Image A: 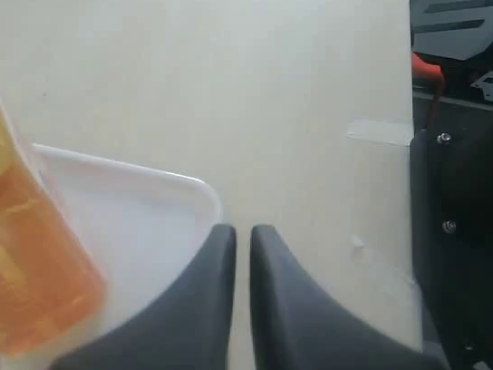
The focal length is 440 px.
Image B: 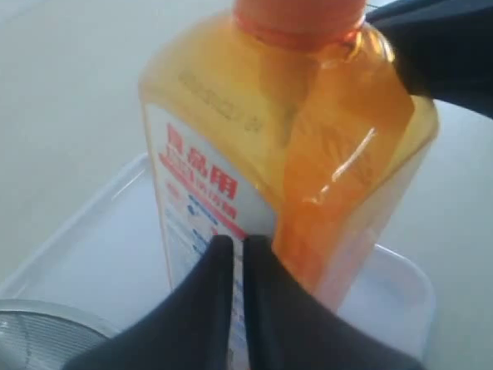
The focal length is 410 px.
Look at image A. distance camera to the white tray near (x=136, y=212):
32.7 cm.
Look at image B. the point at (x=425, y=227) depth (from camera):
32.7 cm.
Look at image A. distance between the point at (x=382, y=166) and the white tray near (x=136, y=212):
19.3 cm.
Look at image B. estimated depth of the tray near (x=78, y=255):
31.2 cm.
